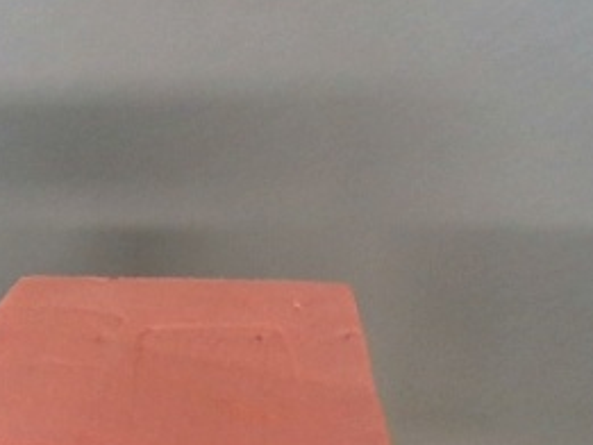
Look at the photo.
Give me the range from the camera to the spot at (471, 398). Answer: Looks like 27.5 cm.
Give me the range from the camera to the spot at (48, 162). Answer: Looks like 27.6 cm.
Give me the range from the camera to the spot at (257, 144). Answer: Looks like 26.6 cm.
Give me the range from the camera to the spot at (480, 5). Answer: Looks like 24.9 cm.
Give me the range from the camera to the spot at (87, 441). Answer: Looks like 9.9 cm.
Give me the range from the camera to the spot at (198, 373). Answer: Looks like 11.6 cm.
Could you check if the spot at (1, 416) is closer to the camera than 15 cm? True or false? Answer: true
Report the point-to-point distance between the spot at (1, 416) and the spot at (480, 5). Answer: Roughly 18.9 cm.
